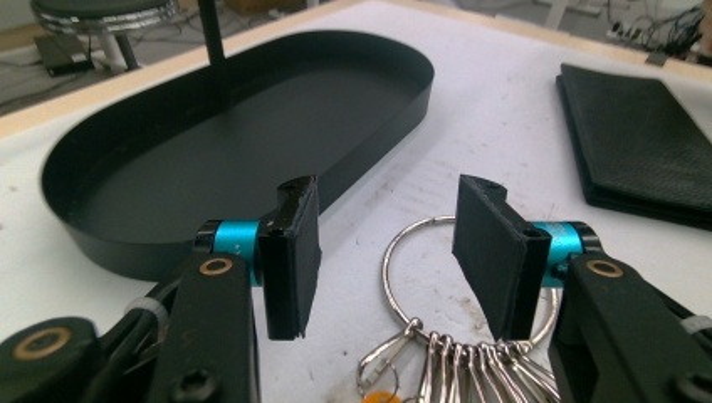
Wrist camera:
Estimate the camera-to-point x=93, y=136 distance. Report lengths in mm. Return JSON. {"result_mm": 225}
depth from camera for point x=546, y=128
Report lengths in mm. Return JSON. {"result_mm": 299}
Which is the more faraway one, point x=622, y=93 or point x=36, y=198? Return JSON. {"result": "point x=622, y=93"}
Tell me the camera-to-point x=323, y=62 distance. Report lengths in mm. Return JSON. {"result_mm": 367}
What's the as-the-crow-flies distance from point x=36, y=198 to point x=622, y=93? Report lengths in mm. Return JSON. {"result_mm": 445}
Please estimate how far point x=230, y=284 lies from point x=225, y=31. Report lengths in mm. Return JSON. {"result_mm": 2378}
